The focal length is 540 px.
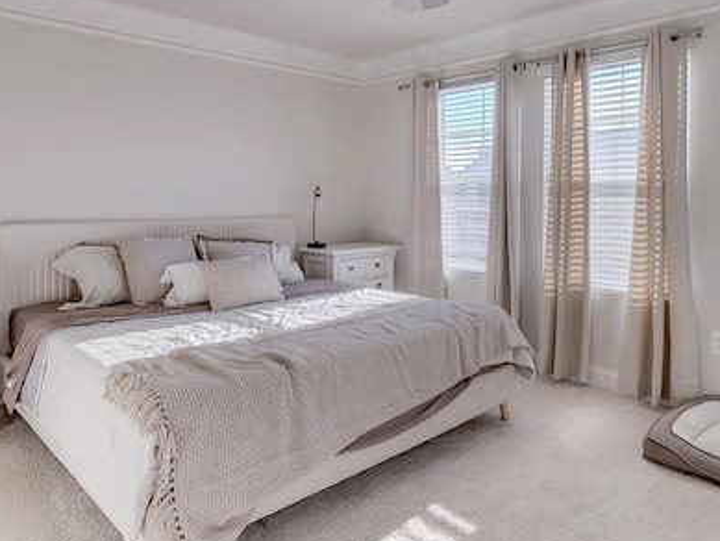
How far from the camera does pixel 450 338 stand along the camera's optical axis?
265 cm

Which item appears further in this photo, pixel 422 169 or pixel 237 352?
pixel 422 169

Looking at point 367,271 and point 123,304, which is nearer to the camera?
point 123,304

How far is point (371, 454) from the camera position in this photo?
7.80 ft

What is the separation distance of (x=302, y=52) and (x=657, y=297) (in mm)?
3247

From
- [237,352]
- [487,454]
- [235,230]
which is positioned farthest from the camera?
[235,230]

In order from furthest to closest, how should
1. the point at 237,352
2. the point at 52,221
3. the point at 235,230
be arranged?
1. the point at 235,230
2. the point at 52,221
3. the point at 237,352

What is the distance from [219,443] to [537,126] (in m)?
3.04

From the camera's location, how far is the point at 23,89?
10.4 feet

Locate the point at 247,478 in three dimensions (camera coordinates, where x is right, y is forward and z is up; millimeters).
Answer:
(-369, 1855, -675)

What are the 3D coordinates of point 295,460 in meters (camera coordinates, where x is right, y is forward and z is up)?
(-0.23, 2.00, -0.66)

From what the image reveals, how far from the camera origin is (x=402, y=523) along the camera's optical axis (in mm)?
2193

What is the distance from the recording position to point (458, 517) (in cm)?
223

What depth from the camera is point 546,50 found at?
3.65 m

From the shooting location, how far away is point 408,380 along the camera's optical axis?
242 centimetres

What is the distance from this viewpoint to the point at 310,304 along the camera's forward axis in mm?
3116

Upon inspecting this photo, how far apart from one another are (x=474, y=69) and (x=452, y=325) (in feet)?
7.67

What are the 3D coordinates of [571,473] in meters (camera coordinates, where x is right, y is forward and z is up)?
(0.96, 2.56, -0.91)

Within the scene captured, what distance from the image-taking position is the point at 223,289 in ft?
10.1

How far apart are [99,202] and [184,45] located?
1.27m

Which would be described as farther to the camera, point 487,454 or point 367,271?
point 367,271

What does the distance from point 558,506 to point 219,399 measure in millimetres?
1459

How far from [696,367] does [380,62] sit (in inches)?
134
